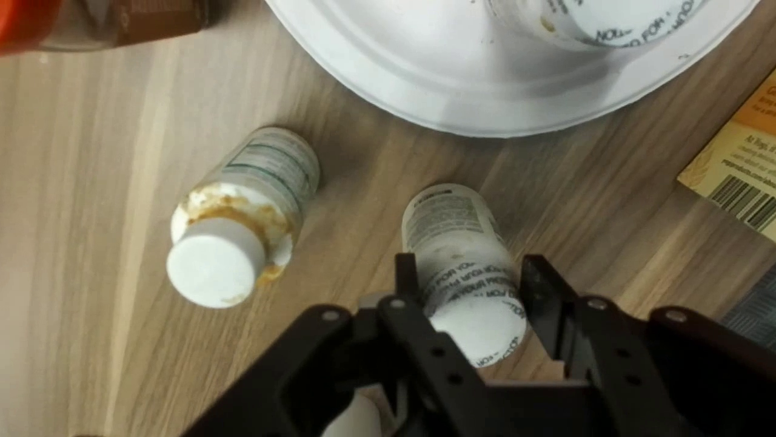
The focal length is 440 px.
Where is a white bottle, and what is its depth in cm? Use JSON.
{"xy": [238, 216], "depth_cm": 14.3}
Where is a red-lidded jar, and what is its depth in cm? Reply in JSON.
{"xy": [44, 25], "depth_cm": 10.1}
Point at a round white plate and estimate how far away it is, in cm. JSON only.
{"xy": [475, 81], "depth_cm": 18.8}
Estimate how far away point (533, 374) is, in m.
0.284
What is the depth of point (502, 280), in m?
0.158
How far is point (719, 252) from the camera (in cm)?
24.2
